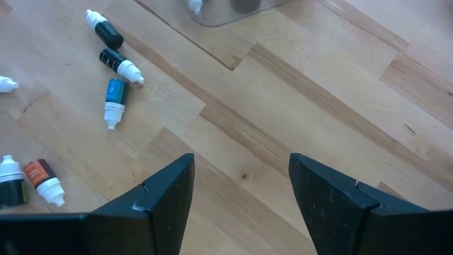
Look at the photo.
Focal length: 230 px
Input: Once the photo is flipped top to bottom, which side of the frame holds the dark bottle at (107, 32), left or right?
Output: left
Input: Drag the white cap at (114, 108) horizontally toward the nearest side edge of the frame. Which of its sides is at the front, left or right?
Output: left
